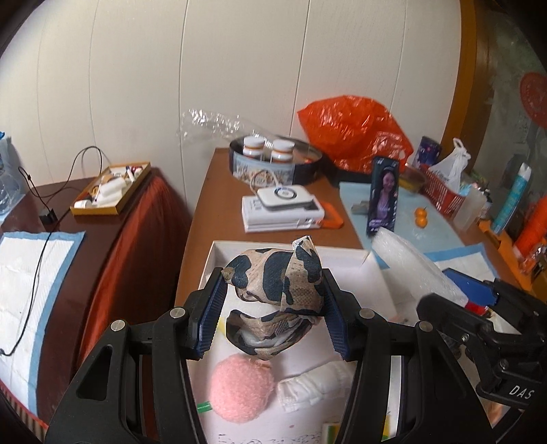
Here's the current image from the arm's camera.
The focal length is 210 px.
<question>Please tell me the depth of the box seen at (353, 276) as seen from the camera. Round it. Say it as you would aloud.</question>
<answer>Thirty-two centimetres</answer>
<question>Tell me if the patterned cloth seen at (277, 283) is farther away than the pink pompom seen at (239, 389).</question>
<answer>No</answer>
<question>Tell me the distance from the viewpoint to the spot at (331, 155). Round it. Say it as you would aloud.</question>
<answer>Fifty-five centimetres</answer>
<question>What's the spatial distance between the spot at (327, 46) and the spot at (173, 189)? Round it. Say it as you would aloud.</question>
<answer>Seventy-nine centimetres</answer>
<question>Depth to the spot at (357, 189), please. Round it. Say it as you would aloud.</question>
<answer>Fifty-three centimetres</answer>
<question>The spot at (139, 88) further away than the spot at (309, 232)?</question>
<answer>Yes</answer>
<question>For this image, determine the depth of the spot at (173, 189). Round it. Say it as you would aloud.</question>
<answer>Seventy-eight centimetres</answer>
